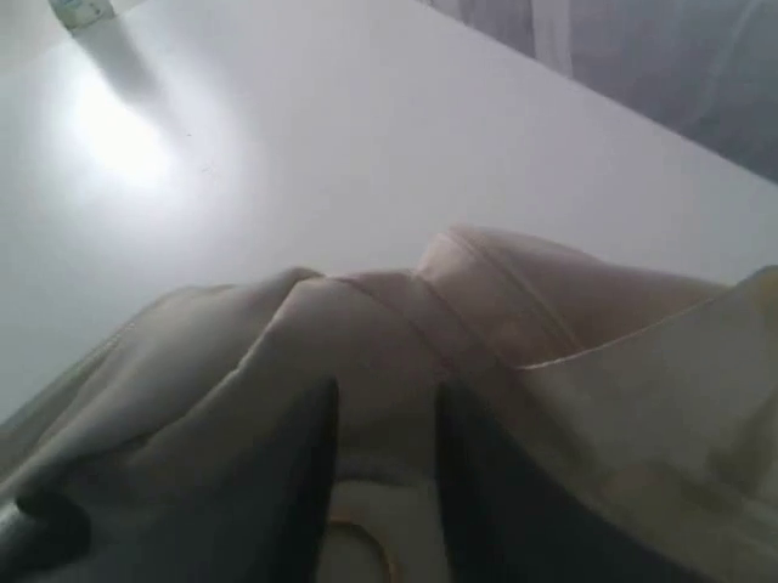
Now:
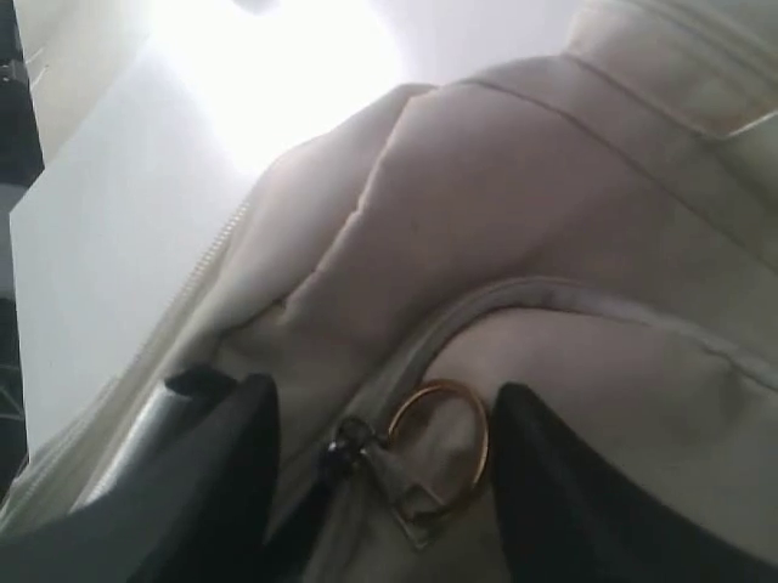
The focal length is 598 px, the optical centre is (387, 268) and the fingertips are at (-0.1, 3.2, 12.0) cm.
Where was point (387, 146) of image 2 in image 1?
[273, 320]
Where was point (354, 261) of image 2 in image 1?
[222, 413]
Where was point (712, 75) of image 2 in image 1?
[512, 319]
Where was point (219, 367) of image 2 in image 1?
[65, 492]
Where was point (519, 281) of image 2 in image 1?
[362, 456]
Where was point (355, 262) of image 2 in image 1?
[223, 414]
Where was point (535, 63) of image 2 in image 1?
[396, 278]
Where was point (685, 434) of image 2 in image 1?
out of view
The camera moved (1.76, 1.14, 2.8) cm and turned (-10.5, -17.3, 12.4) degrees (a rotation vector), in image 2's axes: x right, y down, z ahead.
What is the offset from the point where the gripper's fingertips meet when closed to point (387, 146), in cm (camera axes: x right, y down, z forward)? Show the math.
Same point in image 1: (273, 320)
Lens distortion: small
Without the rotation = (273, 320) rotated by (10.5, 17.3, -12.4) degrees = (456, 214)
Disparity in x = 456 - 387 = 69 px
Pixels from centre = 456 - 387 = 69 px
Depth = (focal length * move right - pixels from centre * move ahead) / disparity = (598 * 1.76 - 69 * 2.8) / 69 = (1052.48 - 193.2) / 69 = 859.28 / 69 = 12.5 cm
Right of the camera = (x - centre x) * depth / focal length = (387 - 387) * 12.5 / 598 = 0.0 cm
Down from the camera = (y - centre y) * depth / focal length = (146 - 268) * 12.5 / 598 = -2.6 cm
Offset = (right, down, depth) - fingertips = (0.0, -2.6, 12.5) - (-0.1, 3.2, 12.0) = (0.1, -5.8, 0.5) cm
Is that point where the fingertips would close? no
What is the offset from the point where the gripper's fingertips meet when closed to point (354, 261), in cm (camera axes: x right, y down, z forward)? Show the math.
Same point in image 1: (222, 413)
Lens distortion: small
Without the rotation = (222, 413) rotated by (10.5, 17.3, -12.4) degrees = (429, 309)
Disparity in x = 429 - 354 = 75 px
Pixels from centre = 429 - 387 = 42 px
Depth = (focal length * move right - pixels from centre * move ahead) / disparity = (598 * 1.76 - 42 * 2.8) / 75 = (1052.48 - 117.6) / 75 = 934.88 / 75 = 12.5 cm
Right of the camera = (x - centre x) * depth / focal length = (354 - 387) * 12.5 / 598 = -0.7 cm
Down from the camera = (y - centre y) * depth / focal length = (261 - 268) * 12.5 / 598 = -0.1 cm
Offset = (right, down, depth) - fingertips = (-0.7, -0.1, 12.5) - (-0.1, 3.2, 12.0) = (-0.6, -3.3, 0.5) cm
Is that point where the fingertips would close? no
